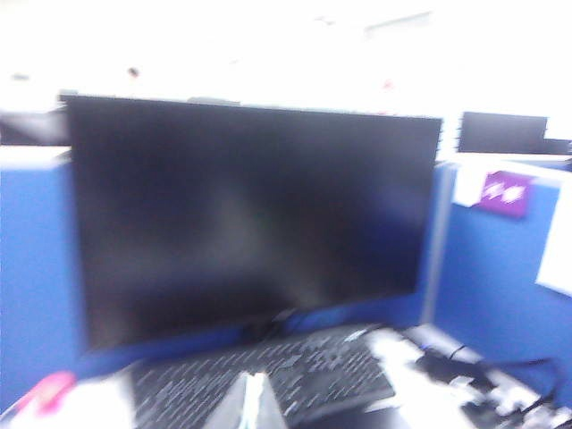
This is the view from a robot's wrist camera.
Operator: The spot at pixel (88, 232) is how far from the spot at pixel (113, 290)?
(a) 3.5in
(b) 2.5in
(c) 7.0in
(d) 5.0in
Robot: (a)
Operator: How far does the large black monitor seen at (246, 210) lie from the point of view of this shot?
(a) 48.2in
(b) 24.2in
(c) 96.1in
(d) 12.1in
Robot: (b)
Operator: From the camera, how far is the spot at pixel (183, 236)?
(a) 22.9in
(b) 11.0in
Robot: (a)
Operator: The spot at pixel (39, 280) to the large black monitor seen at (246, 210), how far?
(a) 5.7in
(b) 13.2in
(c) 20.0in
(d) 8.6in
Robot: (b)
Operator: Ranking the spot at pixel (429, 120) and the spot at pixel (113, 290) by distance from the camera, which comes out farther?
(a) the spot at pixel (113, 290)
(b) the spot at pixel (429, 120)
Robot: (b)
